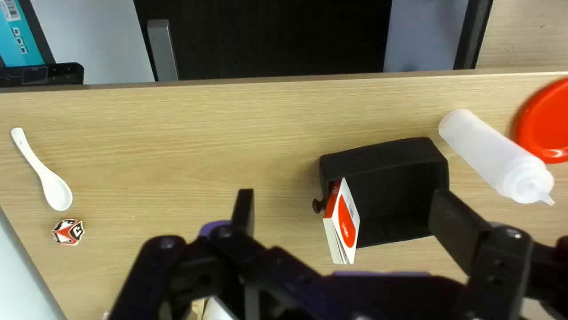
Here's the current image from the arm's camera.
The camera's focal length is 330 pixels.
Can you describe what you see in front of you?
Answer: I see a light wooden surface with a white spoon, a small patterned die-like object, an open black container with a red-and-white item at its edge, a squeeze bottle and part of a red round object, with my dark gripper in the foreground.
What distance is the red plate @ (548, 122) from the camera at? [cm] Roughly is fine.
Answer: 47 cm
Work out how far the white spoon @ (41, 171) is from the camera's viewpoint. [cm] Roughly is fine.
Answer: 49 cm
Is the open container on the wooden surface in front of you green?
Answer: No, it's black.
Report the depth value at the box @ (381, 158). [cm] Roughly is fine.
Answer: 46 cm
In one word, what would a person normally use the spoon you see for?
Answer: Eating
